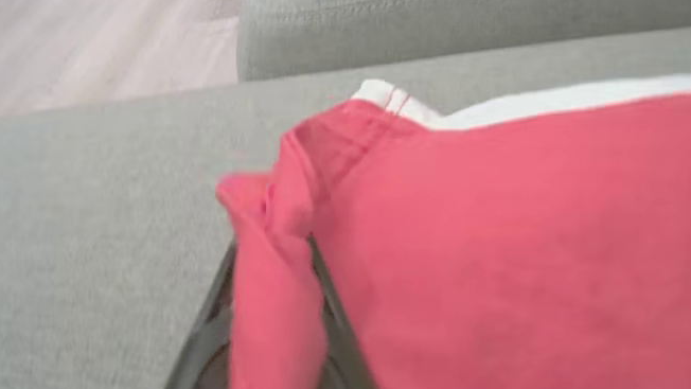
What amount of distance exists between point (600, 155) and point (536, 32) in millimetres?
281

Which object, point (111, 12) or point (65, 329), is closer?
point (65, 329)

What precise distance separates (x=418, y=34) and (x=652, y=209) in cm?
30.9

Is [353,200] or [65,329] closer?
[353,200]

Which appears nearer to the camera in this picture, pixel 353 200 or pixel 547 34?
pixel 353 200

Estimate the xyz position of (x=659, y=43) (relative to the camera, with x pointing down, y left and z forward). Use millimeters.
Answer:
(-65, -134, 244)

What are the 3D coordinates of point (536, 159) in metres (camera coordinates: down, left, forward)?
(-0.010, -0.057, 0.168)

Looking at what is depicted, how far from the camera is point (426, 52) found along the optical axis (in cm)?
43.2

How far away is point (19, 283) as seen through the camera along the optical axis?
0.688 ft

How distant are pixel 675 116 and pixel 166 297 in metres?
0.17

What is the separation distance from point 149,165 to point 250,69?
0.24 metres

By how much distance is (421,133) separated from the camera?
0.19 meters

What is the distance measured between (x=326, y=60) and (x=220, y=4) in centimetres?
88.5

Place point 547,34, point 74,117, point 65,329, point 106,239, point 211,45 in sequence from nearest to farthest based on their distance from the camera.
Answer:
point 65,329 < point 106,239 < point 74,117 < point 547,34 < point 211,45

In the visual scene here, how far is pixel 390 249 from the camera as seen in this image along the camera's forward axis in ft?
0.48

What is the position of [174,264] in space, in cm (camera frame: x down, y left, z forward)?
(2.8, 6.7, 19.9)

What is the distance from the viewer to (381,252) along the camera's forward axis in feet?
0.47

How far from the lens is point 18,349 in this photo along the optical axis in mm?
184

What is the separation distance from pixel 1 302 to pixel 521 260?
0.20 metres

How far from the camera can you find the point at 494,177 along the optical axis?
0.17 metres

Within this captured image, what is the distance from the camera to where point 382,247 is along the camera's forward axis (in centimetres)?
14.7

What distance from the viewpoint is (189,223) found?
0.21 meters

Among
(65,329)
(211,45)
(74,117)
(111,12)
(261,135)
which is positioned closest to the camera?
(65,329)
